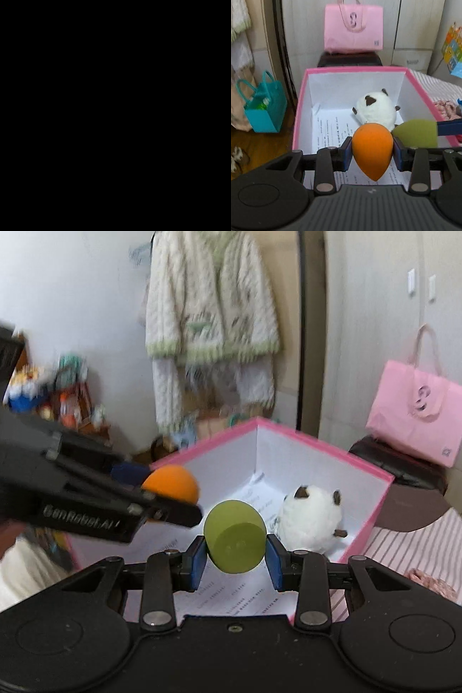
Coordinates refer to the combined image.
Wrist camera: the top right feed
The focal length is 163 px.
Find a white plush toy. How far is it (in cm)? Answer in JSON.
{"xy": [375, 111], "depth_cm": 29.0}
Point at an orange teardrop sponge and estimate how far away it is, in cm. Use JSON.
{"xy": [372, 147], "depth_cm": 12.4}
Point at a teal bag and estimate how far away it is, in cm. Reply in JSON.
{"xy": [265, 108], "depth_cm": 72.3}
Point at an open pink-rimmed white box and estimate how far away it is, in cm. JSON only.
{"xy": [347, 70], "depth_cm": 30.2}
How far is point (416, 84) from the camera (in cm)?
29.5
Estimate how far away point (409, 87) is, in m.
0.318
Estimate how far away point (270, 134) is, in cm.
101.3
